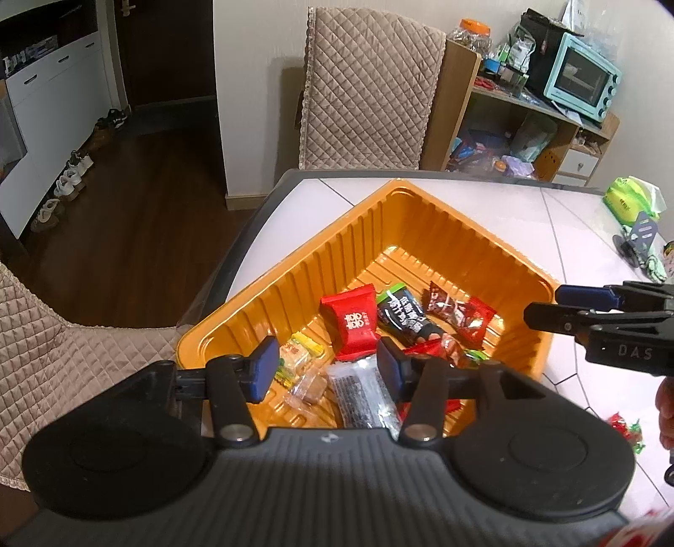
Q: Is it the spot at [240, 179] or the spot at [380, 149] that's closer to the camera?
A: That's the spot at [380, 149].
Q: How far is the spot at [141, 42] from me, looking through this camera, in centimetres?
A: The spot at [141, 42] sits about 173 centimetres away.
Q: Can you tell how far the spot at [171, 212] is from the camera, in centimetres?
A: Its depth is about 140 centimetres.
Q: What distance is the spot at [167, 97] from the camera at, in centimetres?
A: Its depth is about 218 centimetres.
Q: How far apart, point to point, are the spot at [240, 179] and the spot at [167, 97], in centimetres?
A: I'd say 169 centimetres.
